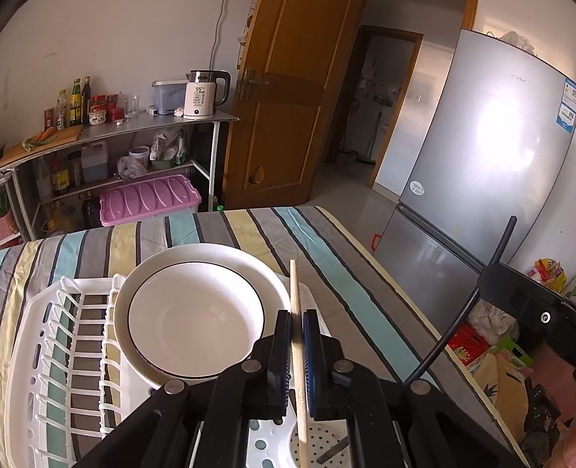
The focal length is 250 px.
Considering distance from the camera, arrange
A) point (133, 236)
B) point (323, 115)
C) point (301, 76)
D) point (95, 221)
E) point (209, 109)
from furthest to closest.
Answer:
point (323, 115)
point (301, 76)
point (95, 221)
point (209, 109)
point (133, 236)

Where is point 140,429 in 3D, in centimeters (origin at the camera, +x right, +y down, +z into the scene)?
(-4.2, 5.2, 4.3)

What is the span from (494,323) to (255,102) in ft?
5.252

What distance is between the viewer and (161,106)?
1.048m

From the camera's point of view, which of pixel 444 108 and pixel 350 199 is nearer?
pixel 444 108

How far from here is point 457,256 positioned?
73.1 centimetres

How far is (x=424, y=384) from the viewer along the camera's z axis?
59 millimetres

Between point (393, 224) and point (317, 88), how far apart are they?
3.536 ft

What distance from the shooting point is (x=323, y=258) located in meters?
0.401

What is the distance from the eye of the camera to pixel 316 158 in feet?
6.061

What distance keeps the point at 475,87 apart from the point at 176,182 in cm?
148.1

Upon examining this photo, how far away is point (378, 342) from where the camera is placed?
0.282 m

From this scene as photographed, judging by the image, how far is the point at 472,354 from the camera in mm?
828

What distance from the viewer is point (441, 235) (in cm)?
76.9

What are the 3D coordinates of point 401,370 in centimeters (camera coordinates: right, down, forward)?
(13.9, 16.6, 24.9)

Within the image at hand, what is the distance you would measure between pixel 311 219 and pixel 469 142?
2.034 ft

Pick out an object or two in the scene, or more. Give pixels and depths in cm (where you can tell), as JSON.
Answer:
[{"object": "striped tablecloth", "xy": [334, 253], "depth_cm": 41.4}, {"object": "pale wooden chopstick", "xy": [298, 346], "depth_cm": 10.6}, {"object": "white plastic dish rack", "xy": [59, 358]}]

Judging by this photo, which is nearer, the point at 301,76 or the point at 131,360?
the point at 131,360
